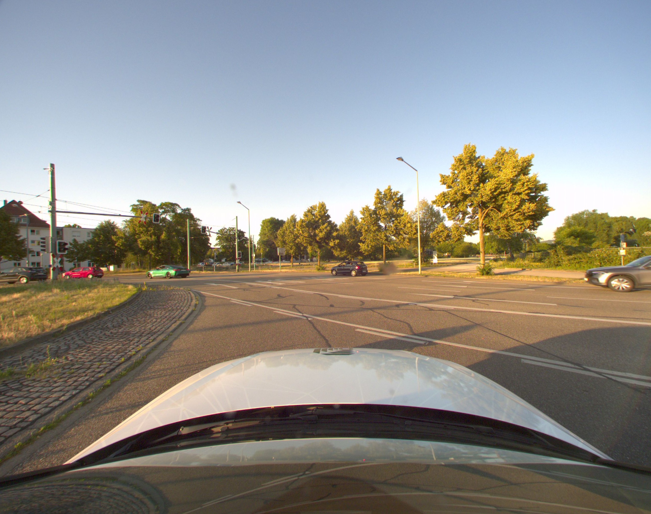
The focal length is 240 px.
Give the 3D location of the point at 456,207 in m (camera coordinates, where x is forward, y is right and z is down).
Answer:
(19.44, 10.07, -3.80)

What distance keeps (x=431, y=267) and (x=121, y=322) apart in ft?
98.4

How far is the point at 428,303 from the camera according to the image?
8.25m

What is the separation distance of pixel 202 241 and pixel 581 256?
6712cm

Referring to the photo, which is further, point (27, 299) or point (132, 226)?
point (132, 226)

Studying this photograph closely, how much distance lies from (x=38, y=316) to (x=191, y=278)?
19.3m

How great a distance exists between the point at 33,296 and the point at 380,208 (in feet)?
80.2

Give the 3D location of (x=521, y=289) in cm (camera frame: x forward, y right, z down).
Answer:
(1175, 924, 161)

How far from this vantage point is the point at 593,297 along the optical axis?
9.16m

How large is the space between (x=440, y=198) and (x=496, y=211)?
4.03 meters

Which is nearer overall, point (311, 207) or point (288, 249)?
point (311, 207)

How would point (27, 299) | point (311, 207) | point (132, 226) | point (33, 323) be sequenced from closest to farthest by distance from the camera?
point (33, 323) → point (27, 299) → point (311, 207) → point (132, 226)

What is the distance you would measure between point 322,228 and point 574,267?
82.8 feet

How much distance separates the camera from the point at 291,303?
8435 mm

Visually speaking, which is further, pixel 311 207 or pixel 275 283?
pixel 311 207

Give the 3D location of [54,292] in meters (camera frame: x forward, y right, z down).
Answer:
(11.38, -12.86, 1.68)

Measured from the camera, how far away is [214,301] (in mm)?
9142

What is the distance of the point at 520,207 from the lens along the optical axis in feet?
52.4

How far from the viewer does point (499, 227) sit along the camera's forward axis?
57.0 feet

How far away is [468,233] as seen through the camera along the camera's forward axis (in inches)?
819

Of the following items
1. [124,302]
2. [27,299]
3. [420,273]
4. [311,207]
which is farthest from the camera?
[311,207]

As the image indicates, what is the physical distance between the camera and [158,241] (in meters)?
40.5

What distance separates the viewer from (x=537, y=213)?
17449mm
